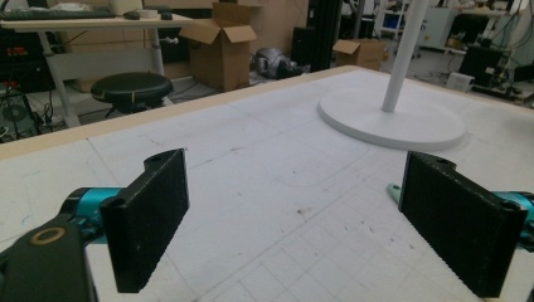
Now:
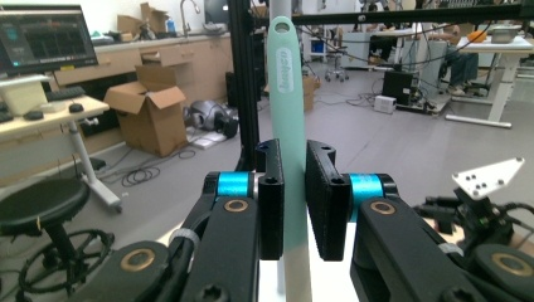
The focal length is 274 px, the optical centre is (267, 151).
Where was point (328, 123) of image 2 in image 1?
hidden
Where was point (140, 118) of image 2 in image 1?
[211, 51]
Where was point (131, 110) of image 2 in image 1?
[205, 40]
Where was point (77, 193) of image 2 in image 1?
[162, 84]
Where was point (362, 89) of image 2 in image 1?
[434, 68]
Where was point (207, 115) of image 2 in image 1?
[272, 61]
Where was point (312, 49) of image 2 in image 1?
[385, 24]
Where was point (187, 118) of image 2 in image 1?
[251, 63]
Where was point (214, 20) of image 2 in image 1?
out of view
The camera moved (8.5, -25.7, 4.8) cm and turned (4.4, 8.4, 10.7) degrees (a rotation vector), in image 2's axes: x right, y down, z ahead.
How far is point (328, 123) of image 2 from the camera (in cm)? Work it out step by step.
In image 1: hidden, so can't triangulate
Estimated depth: about 268.7 cm
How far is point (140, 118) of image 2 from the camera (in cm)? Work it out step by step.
In image 1: (211, 51)
Lens distortion: small
Corrected for the turn = (211, 51) rotated by (-4.4, -8.4, -10.7) degrees = (153, 86)
Shift in y = 86 - 118 = -32 px
Pixels from centre = 86 - 151 = -65 px
Depth = (focal length * move down - pixels from centre * move ahead) / shift = (274 * (-25.7) - (-65) * 4.8) / (-32) = (-7041.8 - (-312)) / (-32) = -6729.8 / (-32) = 210.3 cm
